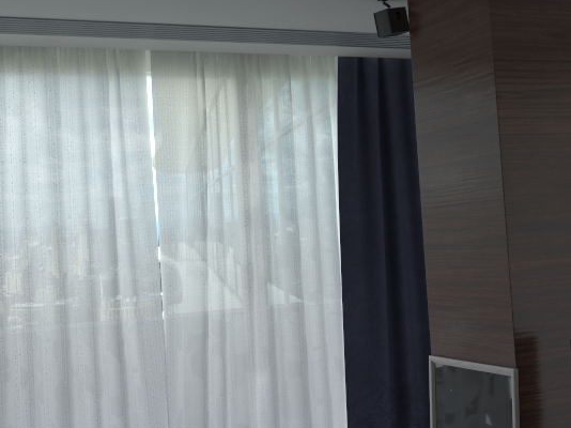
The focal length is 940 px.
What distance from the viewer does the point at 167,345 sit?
4298 mm

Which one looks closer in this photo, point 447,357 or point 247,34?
point 447,357

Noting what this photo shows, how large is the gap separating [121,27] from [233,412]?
1.86 meters

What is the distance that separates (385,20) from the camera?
3.54 meters

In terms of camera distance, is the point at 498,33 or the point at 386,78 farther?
the point at 386,78

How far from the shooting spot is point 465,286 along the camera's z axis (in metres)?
3.27

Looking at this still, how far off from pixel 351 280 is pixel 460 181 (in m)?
1.51

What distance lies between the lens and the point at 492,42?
306 cm

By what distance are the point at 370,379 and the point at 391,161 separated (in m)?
1.10

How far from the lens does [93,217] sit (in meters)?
4.22

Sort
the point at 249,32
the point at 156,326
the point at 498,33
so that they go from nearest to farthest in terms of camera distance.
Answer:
the point at 498,33, the point at 249,32, the point at 156,326

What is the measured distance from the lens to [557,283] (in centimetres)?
312

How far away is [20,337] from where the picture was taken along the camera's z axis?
13.3 ft

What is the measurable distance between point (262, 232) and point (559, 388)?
5.95ft

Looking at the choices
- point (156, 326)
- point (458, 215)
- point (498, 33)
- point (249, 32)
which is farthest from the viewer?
point (156, 326)

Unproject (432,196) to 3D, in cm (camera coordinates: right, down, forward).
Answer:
(54, -6, 343)

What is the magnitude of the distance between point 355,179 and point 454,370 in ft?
5.19

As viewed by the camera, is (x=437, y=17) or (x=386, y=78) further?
(x=386, y=78)

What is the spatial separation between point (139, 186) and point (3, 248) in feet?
2.15

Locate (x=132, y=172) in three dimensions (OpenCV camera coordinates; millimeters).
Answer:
(-695, -188, 4295)

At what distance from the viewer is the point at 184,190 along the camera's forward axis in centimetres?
441

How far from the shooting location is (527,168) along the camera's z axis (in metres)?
3.09

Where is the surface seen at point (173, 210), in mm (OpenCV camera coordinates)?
(-510, -18, 4337)
